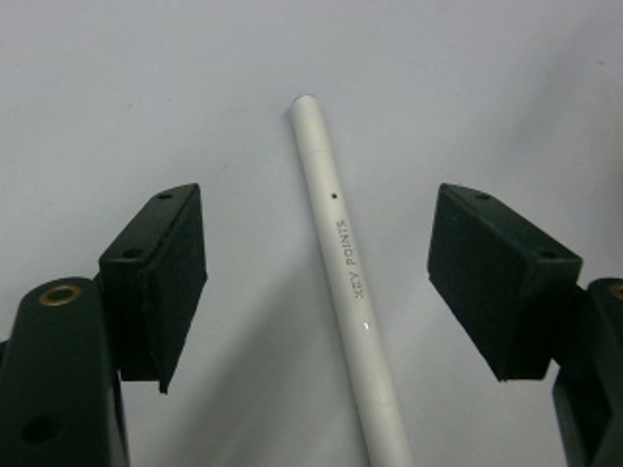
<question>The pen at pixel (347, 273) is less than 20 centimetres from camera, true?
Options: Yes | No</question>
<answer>Yes</answer>
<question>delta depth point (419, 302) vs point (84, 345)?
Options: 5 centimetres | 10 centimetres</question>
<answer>10 centimetres</answer>
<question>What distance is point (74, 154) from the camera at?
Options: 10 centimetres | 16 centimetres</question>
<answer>16 centimetres</answer>
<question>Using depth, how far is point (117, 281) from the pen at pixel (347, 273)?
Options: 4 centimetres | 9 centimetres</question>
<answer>9 centimetres</answer>
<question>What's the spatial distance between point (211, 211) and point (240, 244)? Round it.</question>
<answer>2 centimetres.</answer>
